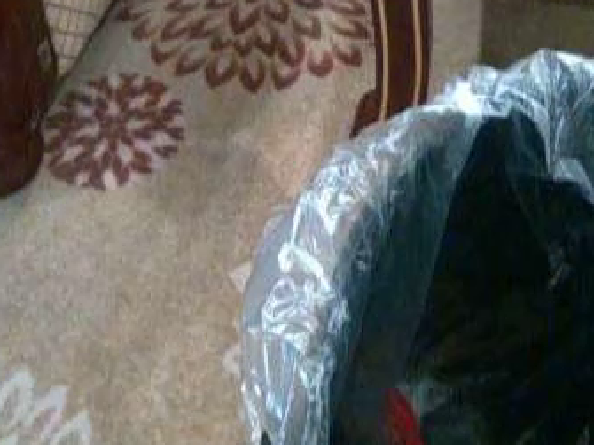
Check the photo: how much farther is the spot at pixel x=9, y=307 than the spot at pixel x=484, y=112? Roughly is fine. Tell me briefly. Approximately 18 inches.
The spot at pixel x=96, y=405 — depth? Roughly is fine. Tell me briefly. That's 23 inches.
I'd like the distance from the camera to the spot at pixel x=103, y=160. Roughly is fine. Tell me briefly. Looks like 32 inches.
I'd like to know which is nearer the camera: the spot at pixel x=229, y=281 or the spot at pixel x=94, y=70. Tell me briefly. The spot at pixel x=229, y=281, by the look of it.
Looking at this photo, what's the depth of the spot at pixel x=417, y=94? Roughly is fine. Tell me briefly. 29 inches from the camera.
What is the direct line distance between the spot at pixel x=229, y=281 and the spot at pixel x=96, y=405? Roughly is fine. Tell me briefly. I'd say 7 inches.
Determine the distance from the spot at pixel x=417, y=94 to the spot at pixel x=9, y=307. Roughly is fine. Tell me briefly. I'd say 21 inches.
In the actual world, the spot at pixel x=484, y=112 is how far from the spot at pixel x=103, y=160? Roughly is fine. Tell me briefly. Roughly 27 inches in a straight line.
